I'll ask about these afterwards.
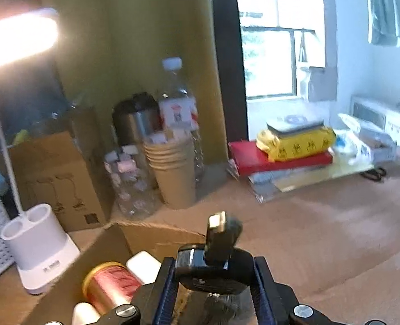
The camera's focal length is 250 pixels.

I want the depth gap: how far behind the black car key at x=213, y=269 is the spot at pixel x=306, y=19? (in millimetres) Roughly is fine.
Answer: The additional distance from the camera to the spot at pixel x=306, y=19, beyond the black car key at x=213, y=269, is 1780 mm.
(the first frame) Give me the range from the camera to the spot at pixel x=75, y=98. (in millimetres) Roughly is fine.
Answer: The spot at pixel x=75, y=98 sits 404 mm from the camera.
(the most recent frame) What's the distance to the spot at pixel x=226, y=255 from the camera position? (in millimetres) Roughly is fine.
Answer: Along the camera's viewing axis, the spot at pixel x=226, y=255 is 97 mm out.
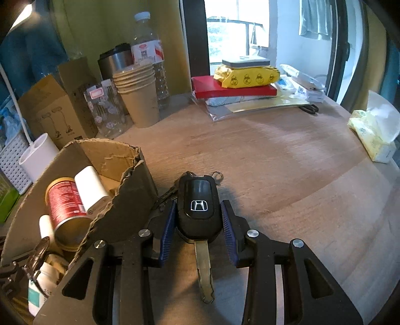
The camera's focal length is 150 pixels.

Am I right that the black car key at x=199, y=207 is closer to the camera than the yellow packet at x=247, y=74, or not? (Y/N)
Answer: Y
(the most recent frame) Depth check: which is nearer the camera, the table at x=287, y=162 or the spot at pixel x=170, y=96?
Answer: The table at x=287, y=162 and the spot at pixel x=170, y=96 differ in depth, and the closer of them is the table at x=287, y=162.
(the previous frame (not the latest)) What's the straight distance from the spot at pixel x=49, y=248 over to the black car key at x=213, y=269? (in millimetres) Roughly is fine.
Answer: The distance of the spot at pixel x=49, y=248 from the black car key at x=213, y=269 is about 312 mm.
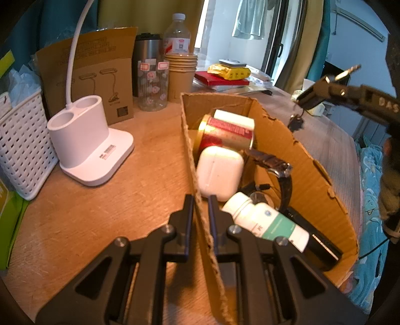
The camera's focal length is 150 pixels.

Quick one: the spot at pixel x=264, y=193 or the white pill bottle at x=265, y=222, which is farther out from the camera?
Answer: Of the pair the white pill bottle at x=265, y=222 and the spot at pixel x=264, y=193, the one farther out is the spot at pixel x=264, y=193.
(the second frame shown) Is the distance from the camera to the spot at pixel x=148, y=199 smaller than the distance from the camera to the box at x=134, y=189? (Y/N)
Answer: N
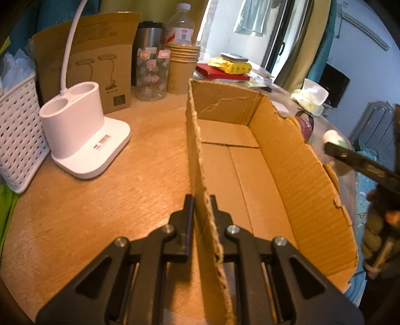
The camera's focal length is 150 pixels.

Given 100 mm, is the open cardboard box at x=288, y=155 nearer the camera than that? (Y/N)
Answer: N
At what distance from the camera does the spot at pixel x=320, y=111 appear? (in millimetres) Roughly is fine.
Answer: The depth of the spot at pixel x=320, y=111 is 434 mm.
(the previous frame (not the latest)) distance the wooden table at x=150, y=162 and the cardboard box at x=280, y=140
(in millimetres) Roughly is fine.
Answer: Going straight from the wooden table at x=150, y=162 to the cardboard box at x=280, y=140 covers 171 mm.
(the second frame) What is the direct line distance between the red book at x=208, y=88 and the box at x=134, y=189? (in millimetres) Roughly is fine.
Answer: Between the red book at x=208, y=88 and the box at x=134, y=189, the distance is 255 mm.
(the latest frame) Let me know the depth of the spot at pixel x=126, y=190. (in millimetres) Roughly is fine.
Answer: From where the picture was taken, the spot at pixel x=126, y=190 is about 142 mm away.
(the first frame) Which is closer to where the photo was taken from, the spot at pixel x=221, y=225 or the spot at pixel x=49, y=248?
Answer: Between the spot at pixel x=49, y=248 and the spot at pixel x=221, y=225, the nearer to the camera turns out to be the spot at pixel x=221, y=225.
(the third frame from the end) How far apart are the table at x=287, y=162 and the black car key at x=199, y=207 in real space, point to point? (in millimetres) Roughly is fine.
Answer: Between the table at x=287, y=162 and the black car key at x=199, y=207, the distance is 141 mm.
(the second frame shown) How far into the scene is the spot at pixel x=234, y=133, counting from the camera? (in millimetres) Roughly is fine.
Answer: The spot at pixel x=234, y=133 lies at roughly 232 mm from the camera.
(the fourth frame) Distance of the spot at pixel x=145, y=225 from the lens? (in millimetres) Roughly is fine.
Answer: The z-distance from the camera to the spot at pixel x=145, y=225 is 123 mm.
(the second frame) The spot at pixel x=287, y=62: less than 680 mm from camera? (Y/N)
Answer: N
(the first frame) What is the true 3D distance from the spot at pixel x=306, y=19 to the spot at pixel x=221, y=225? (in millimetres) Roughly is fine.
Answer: Measured point to point, the spot at pixel x=306, y=19 and the spot at pixel x=221, y=225 are 2424 mm apart.
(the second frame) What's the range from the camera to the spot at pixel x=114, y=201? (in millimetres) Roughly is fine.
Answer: The z-distance from the camera to the spot at pixel x=114, y=201 is 90 mm.
